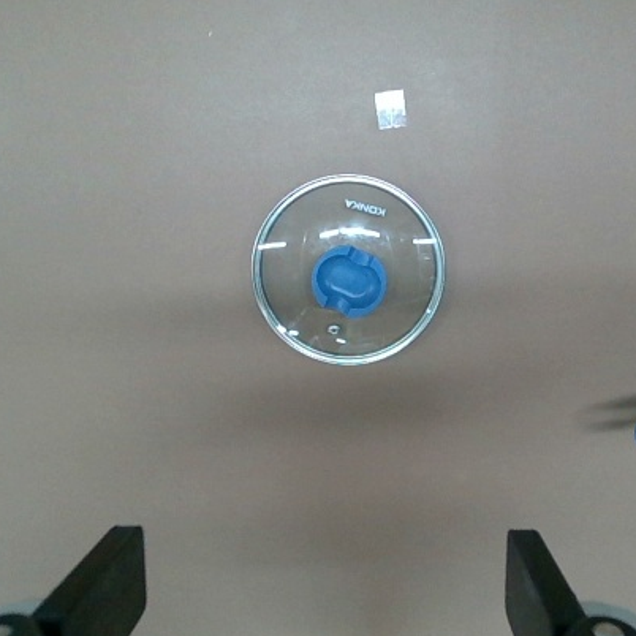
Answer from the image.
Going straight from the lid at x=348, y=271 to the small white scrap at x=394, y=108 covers 15 centimetres.
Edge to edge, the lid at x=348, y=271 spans 17 centimetres.
